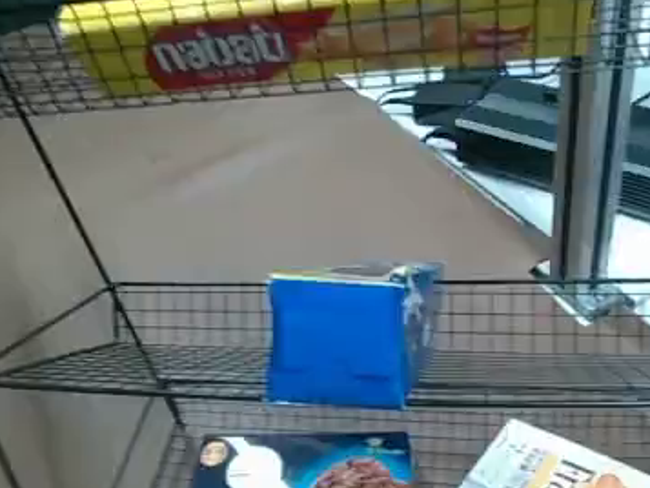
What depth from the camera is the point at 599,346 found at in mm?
600

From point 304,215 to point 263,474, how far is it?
0.386 metres

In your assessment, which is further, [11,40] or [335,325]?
[11,40]

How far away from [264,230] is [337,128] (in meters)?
0.219

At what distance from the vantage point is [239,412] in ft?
1.985

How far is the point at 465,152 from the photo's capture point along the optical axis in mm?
831

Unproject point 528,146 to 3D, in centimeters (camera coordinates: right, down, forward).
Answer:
(22.1, -10.5, 76.9)

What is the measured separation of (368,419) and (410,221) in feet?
0.889

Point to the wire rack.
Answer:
(623, 377)

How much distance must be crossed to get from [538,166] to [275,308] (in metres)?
0.559

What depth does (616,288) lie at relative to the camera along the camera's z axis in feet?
2.117

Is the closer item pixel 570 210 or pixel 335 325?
pixel 335 325

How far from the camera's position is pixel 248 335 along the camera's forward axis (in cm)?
68.2

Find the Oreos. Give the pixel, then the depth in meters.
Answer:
[348, 339], 0.282 meters

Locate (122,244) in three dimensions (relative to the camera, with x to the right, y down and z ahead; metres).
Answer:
(-0.238, 0.002, 0.835)

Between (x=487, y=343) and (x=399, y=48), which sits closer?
(x=399, y=48)

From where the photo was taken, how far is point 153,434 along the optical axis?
604 millimetres

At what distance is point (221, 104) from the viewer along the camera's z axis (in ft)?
3.494

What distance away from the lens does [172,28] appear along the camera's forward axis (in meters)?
0.267
